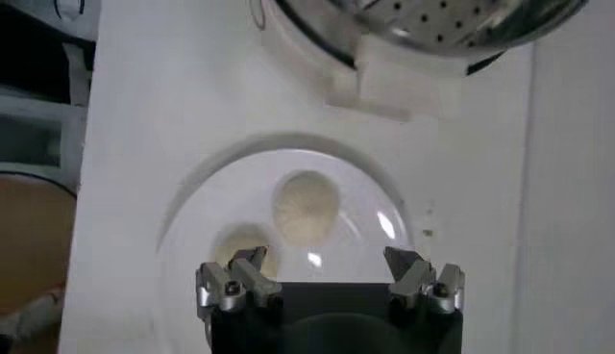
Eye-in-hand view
Between the spot at (x=502, y=194) and the plate @ (x=374, y=193), which is further from where the shot was taken? The spot at (x=502, y=194).
Is the spot at (x=369, y=24) or the spot at (x=95, y=241) the nearer one? The spot at (x=369, y=24).
What distance is the spot at (x=468, y=85) from the camera at (centimeters)? Approximately 46.0 centimetres.
Is the spot at (x=337, y=37) nearer the camera than the spot at (x=135, y=189) is? Yep.
